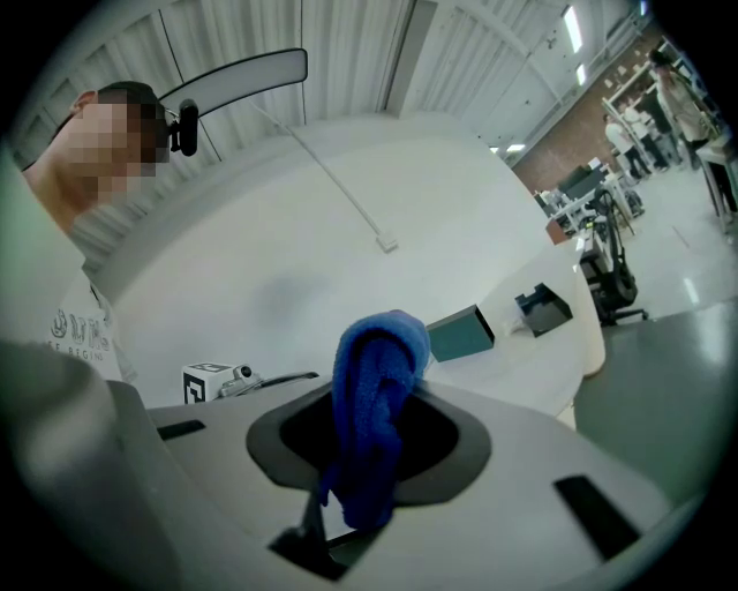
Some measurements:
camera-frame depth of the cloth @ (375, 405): 7.2 centimetres
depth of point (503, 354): 44.0 centimetres
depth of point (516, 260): 105.2 centimetres
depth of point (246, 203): 80.3 centimetres
